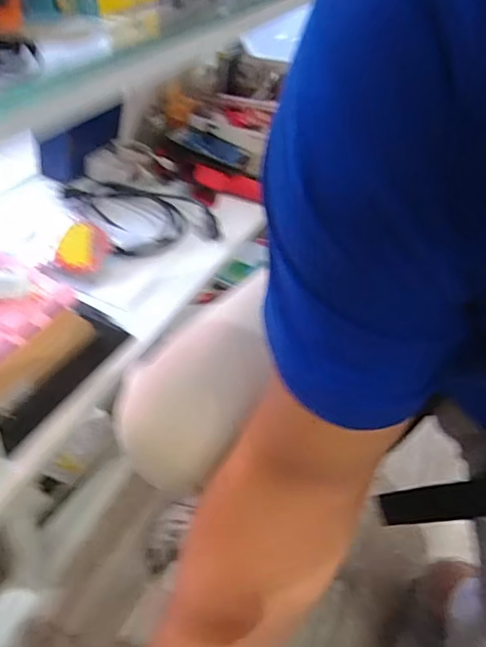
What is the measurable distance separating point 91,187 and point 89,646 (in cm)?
66.6

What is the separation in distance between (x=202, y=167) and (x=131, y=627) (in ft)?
2.311

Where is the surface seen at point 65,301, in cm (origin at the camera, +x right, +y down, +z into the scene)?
(-22.0, -2.8, 53.1)

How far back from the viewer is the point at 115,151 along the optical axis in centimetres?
81.9

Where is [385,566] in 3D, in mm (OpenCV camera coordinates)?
(180, 345, 773)

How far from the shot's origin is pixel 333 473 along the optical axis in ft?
1.062

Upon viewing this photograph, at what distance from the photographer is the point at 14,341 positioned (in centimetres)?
47.1

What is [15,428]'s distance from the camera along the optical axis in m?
0.441

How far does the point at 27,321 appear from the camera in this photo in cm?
48.6

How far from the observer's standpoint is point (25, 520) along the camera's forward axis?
592 millimetres

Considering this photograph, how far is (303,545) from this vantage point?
32.5 cm

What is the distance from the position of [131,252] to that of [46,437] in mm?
315

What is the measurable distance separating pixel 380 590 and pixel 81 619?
418mm

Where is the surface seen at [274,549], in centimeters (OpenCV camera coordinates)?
(1.1, 14.1, 32.2)

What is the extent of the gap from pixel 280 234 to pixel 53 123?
22.1 centimetres

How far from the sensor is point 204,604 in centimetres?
31.7

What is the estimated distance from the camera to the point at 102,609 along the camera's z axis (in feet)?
2.056
